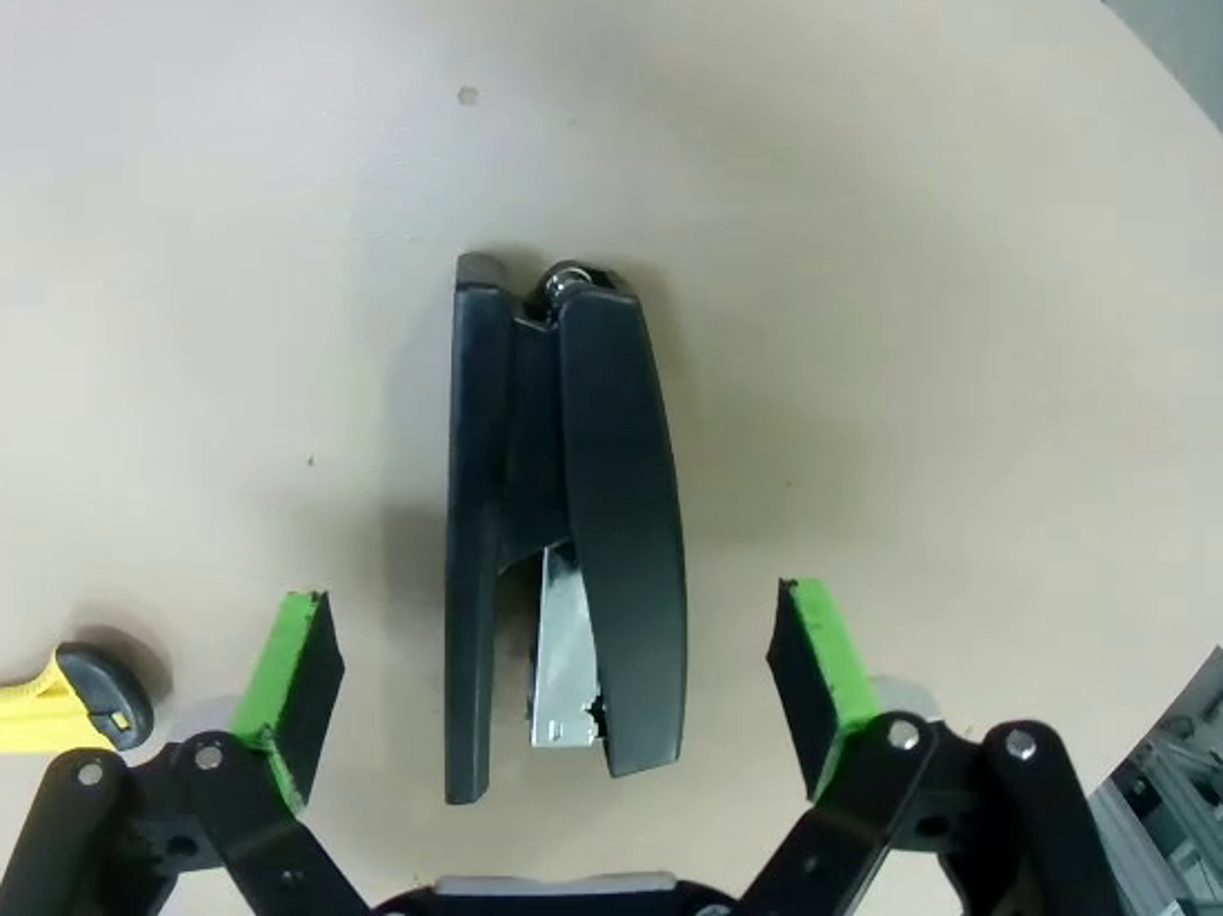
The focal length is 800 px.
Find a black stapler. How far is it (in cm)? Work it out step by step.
Position in the image: (561, 519)
Edge pixels: (448, 529), (681, 529)
Span in pixels = 681 - 448 = 233 px
True span ≈ 4.4 cm
Depth = focal length * true span / span in pixels = 800 * 4.4 / 233 = 15.1 cm
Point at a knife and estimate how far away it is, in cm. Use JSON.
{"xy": [12, 703], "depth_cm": 19.8}
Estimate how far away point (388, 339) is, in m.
0.166
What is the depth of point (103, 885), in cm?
7.5
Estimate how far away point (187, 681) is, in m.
0.201
